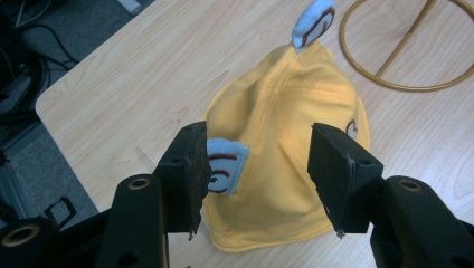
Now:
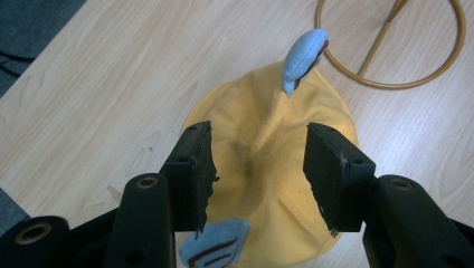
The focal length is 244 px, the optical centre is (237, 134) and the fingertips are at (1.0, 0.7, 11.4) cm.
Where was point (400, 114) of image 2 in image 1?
[416, 114]
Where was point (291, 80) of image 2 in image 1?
[299, 35]
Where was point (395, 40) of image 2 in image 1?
[415, 49]
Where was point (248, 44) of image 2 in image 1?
[277, 43]
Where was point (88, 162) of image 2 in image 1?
[125, 126]
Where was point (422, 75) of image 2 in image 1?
[440, 81]
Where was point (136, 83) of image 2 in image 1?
[177, 67]
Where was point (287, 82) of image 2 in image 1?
[296, 36]
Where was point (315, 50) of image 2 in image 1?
[320, 8]
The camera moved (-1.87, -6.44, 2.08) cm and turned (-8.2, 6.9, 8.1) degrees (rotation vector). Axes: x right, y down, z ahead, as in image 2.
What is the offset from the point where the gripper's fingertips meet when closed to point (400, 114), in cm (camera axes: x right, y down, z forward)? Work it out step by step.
Same point in image 1: (416, 114)
Lens distortion: small
Without the rotation = (416, 114) rotated by (8.2, -6.9, -8.1) degrees = (372, 59)
Shift in y = 59 - 114 = -55 px
Pixels from centre = 59 - 134 = -75 px
Depth = (focal length * move down - pixels from centre * move ahead) / shift = (244 * (-6.44) - (-75) * 2.08) / (-55) = (-1571.36 - (-156)) / (-55) = -1415.36 / (-55) = 25.7 cm
Right of the camera: about 17.5 cm
Down from the camera: about -2.1 cm
Offset = (right, down, depth) - fingertips = (17.5, -2.1, 25.7) - (1.0, 0.7, 11.4) = (16.5, -2.8, 14.3) cm
Would closing now pinch that exact spot? no
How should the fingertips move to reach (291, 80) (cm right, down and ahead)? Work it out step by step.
Same point in image 1: (299, 35)
Lens distortion: small
Without the rotation = (299, 35) rotated by (8.2, -6.9, -8.1) degrees = (254, -12)
Shift in y = -12 - 80 = -92 px
Pixels from centre = -12 - 134 = -146 px
Depth = (focal length * move down - pixels from centre * move ahead) / shift = (244 * (-6.44) - (-146) * 2.08) / (-92) = (-1571.36 - (-303.68)) / (-92) = -1267.68 / (-92) = 13.8 cm
Right of the camera = (x - centre x) * depth / focal length = (291 - 237) * 13.8 / 244 = 3.1 cm
Down from the camera = (y - centre y) * depth / focal length = (80 - 134) * 13.8 / 244 = -3.1 cm
Offset = (right, down, depth) - fingertips = (3.1, -3.1, 13.8) - (1.0, 0.7, 11.4) = (2.1, -3.8, 2.4) cm
Would closing now pinch that exact spot? no
